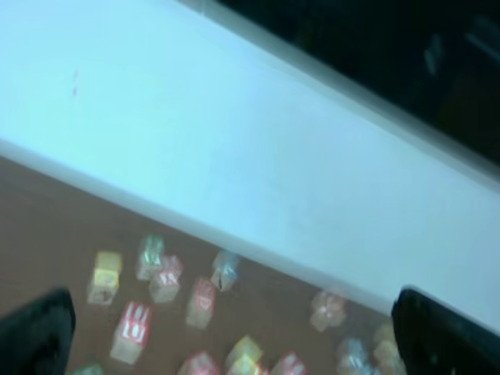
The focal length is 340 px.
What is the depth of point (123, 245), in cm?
54.7
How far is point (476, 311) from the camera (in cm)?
81.3
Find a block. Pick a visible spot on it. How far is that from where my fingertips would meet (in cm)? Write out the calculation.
Where the fingertips would meet: pixel (227, 307), depth ≈ 9.5 cm
Block: pixel (131, 332), depth ≈ 36.6 cm
Ahead = object depth − fingertip depth = 36.6 − 9.5 = 27.1 cm
Right of the fingertips ≈ -10.6 cm
Down from the fingertips ≈ 12.4 cm
Total distance = √(ahead² + right² + down²) = √(27.1² + (-10.6)² + 12.4²) = 31.6 cm
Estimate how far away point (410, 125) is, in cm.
63.9
